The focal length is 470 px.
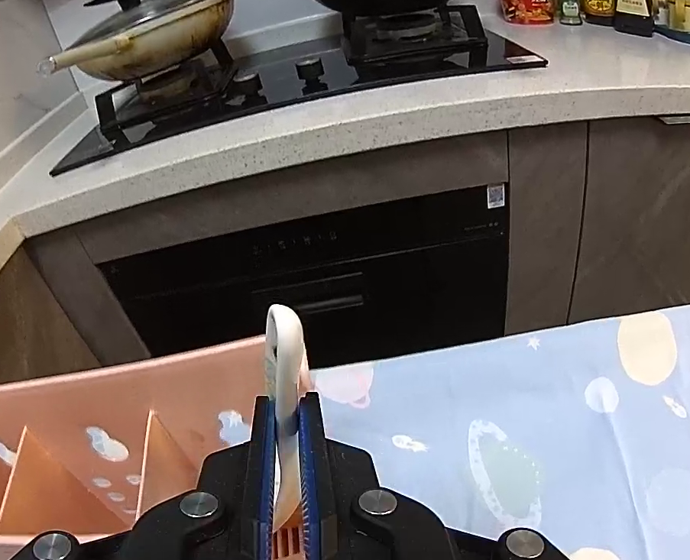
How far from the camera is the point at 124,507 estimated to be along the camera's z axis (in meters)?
0.190

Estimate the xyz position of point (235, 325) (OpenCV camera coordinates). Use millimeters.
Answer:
(-169, 71, 720)

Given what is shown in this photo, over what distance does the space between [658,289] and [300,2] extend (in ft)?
3.034

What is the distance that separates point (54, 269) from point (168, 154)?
0.265 m

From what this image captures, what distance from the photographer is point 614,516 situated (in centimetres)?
20.3

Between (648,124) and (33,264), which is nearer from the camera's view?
(648,124)

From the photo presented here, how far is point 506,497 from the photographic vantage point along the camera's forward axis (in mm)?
227

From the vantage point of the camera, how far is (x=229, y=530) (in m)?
0.070

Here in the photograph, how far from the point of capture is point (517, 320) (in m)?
0.746

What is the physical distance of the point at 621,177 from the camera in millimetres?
582

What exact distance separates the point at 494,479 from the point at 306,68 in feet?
1.859

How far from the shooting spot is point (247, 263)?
0.645 metres

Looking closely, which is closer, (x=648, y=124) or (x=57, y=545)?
(x=57, y=545)

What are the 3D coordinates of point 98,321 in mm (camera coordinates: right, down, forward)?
(-398, 66, 695)

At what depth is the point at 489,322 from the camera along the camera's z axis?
743 mm

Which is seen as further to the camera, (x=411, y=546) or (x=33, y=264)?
(x=33, y=264)

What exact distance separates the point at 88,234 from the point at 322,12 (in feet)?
2.333
